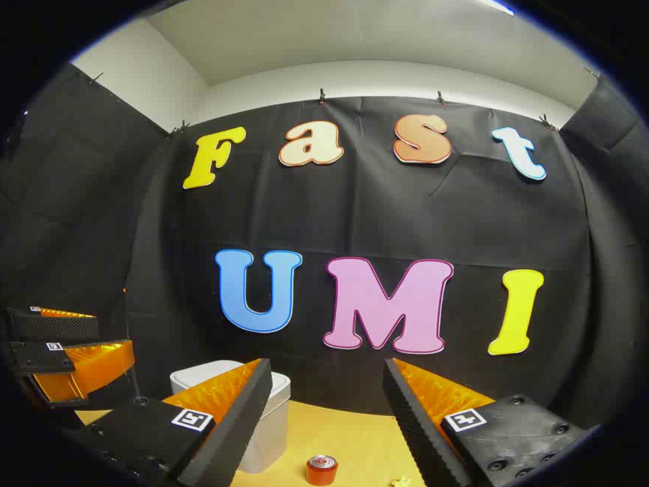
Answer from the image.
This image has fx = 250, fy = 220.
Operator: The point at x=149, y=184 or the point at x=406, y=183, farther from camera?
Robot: The point at x=149, y=184.
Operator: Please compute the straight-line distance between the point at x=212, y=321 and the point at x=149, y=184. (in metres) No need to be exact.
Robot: 0.69 metres.
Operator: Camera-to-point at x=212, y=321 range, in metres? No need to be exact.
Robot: 0.75 metres.
